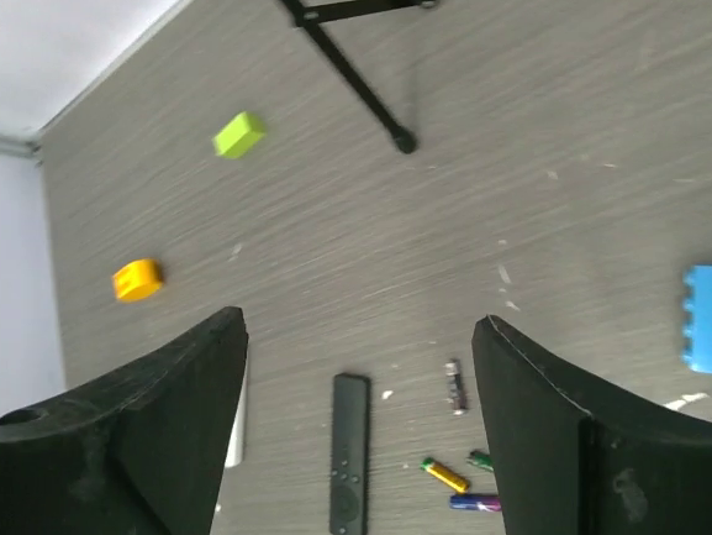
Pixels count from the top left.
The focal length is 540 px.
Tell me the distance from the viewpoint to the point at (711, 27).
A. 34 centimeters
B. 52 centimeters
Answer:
A
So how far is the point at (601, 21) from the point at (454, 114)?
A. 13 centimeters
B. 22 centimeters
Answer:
A
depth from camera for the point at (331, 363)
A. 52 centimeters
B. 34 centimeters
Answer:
A
